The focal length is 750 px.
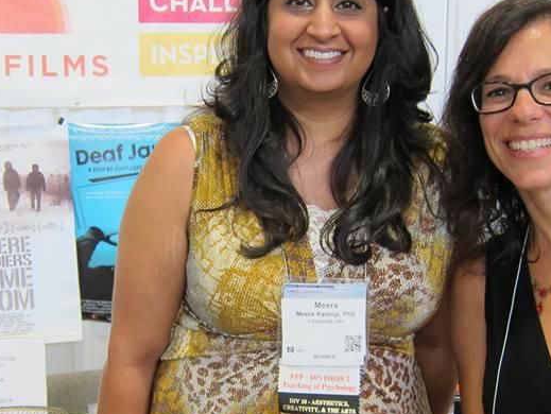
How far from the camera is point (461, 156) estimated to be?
1191 millimetres

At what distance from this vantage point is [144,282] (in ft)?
3.83

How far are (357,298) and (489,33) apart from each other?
42cm

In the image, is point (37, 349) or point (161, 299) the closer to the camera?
point (161, 299)

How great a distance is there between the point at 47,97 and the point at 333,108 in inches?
45.3

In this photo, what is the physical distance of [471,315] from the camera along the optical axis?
3.89 ft

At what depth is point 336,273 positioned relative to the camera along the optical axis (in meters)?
1.13

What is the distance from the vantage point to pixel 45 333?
217 cm

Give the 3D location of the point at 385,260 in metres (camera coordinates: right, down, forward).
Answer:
(0.17, 0.08, 1.15)

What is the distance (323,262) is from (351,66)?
307 mm

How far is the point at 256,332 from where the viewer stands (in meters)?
1.12

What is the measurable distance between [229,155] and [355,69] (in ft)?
0.77

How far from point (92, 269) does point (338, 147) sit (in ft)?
3.87

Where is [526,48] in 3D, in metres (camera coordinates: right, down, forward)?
(0.34, -0.21, 1.04)

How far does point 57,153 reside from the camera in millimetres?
2156

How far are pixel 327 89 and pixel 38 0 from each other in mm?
1231

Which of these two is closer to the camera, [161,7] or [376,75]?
[376,75]

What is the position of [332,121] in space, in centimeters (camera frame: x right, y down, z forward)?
(9, -14, 126)

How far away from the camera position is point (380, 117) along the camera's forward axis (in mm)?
1261

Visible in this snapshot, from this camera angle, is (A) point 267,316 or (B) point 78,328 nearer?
(A) point 267,316

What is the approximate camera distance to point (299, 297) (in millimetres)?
1111
